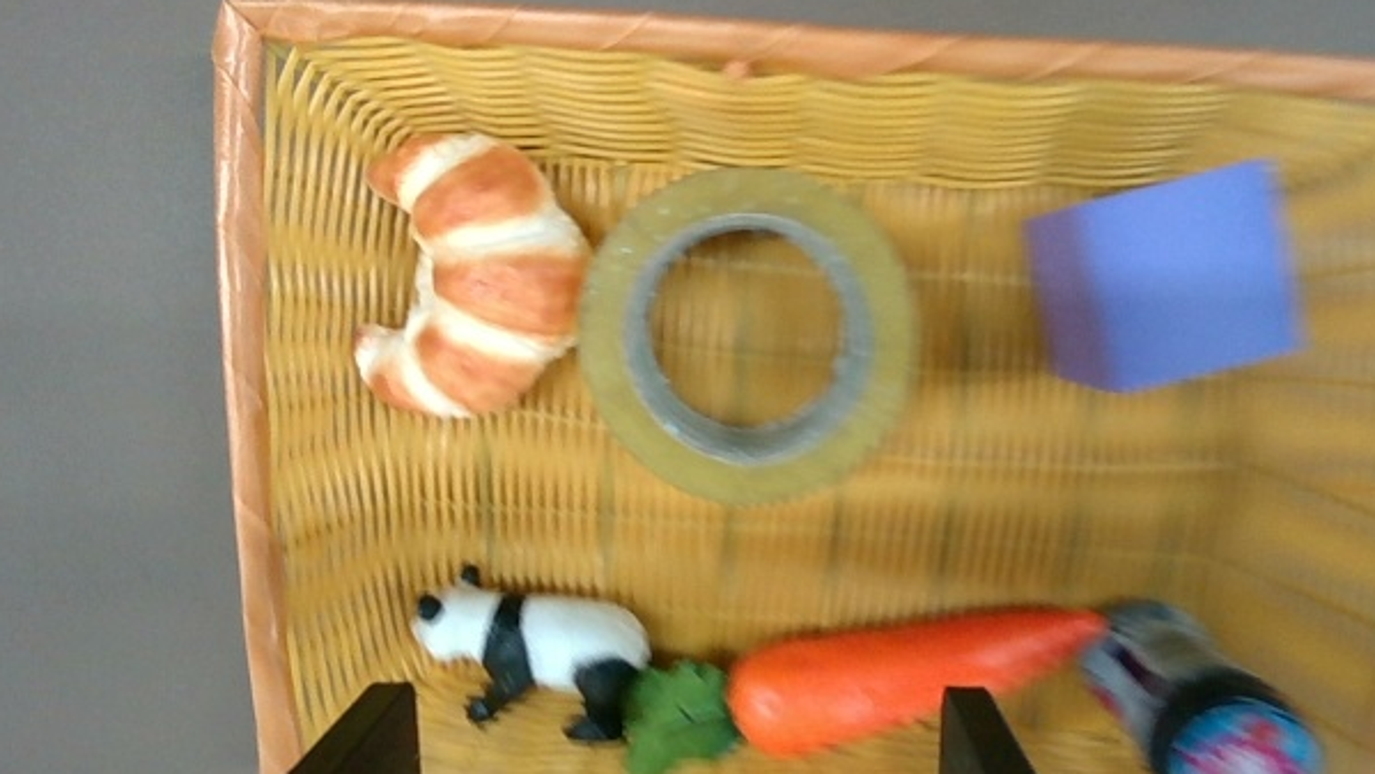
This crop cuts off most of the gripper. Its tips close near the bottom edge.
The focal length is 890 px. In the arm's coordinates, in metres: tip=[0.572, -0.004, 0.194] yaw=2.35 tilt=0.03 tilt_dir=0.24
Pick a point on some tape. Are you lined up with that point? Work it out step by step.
Tape: at (715, 460)
Where the gripper would land: (717, 504)
Gap right in the image ≈ 0.002 m
Gap up in the image ≈ 0.026 m
Image right, in the arm's axes = (cos(yaw), sin(yaw)) = (cos(2.35), sin(2.35)) = (-0.703, 0.711)
Image up, in the arm's axes = (-sin(yaw), cos(yaw)) = (-0.711, -0.703)
Move = gap right × image right + gap up × image up = 0.002 × (-0.703, 0.711) + 0.026 × (-0.711, -0.703) = (-0.020, -0.017) m
New position = tip + move = (0.572, -0.004) + (-0.020, -0.017) = (0.552, -0.021) m
Length of the move = √((-0.020)² + (-0.017)²) = 0.026 m
Lined up (within 0.02 m)? 0.026 ≥ 0.02, so no
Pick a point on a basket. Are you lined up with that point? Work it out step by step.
Basket: at (1275, 497)
Where the gripper would land: (717, 504)
Gap right in the image ≈ 0.209 m
Gap up in the image ≈ 0.004 m
Image right, in the arm's axes = (cos(yaw), sin(yaw)) = (cos(2.35), sin(2.35)) = (-0.703, 0.711)
Image up, in the arm's axes = (-sin(yaw), cos(yaw)) = (-0.711, -0.703)
Move = gap right × image right + gap up × image up = 0.209 × (-0.703, 0.711) + 0.004 × (-0.711, -0.703) = (-0.150, 0.146) m
New position = tip + move = (0.572, -0.004) + (-0.150, 0.146) = (0.422, 0.142) m
Length of the move = √((-0.150)² + 0.146²) = 0.209 m
Lined up (within 0.02 m)? 0.209 ≥ 0.02, so no
